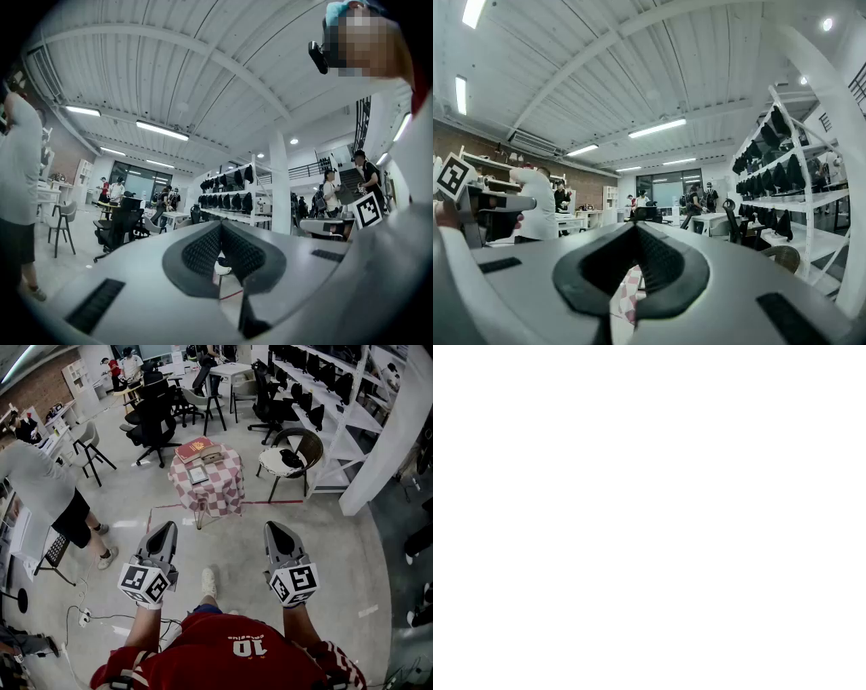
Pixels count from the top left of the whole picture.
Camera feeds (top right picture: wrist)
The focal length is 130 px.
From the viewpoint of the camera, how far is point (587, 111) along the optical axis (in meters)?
2.263

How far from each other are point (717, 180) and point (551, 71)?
233.28 inches

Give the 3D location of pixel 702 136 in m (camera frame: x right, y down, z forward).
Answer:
(1.568, -1.030, 3.578)

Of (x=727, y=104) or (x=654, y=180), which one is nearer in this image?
(x=727, y=104)

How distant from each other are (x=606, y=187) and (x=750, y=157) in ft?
17.669

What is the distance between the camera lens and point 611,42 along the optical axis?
91.4 cm

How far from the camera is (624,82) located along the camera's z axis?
169.3 centimetres

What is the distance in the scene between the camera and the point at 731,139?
3770 mm

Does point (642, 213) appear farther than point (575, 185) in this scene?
No

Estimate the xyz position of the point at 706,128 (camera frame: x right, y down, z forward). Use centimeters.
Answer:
(150.2, -112.7, 310.5)

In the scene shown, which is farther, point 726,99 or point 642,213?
point 726,99

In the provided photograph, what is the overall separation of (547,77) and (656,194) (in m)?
5.218

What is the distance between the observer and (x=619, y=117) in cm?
253.2

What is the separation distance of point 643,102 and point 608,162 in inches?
140.09

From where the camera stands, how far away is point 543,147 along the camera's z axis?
9.943ft

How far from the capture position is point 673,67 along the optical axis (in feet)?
4.812

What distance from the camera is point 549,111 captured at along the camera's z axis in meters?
2.058
